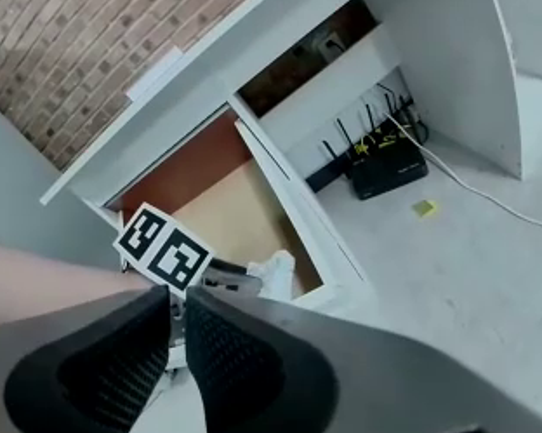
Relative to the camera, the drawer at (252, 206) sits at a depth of 47.4 cm.
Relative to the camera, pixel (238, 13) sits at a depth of 24.5 cm.
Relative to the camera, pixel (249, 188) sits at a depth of 48.4 cm.
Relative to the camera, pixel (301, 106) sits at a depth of 85.2 cm.
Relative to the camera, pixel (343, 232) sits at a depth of 99.0 cm.
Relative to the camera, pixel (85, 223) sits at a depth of 85.6 cm.
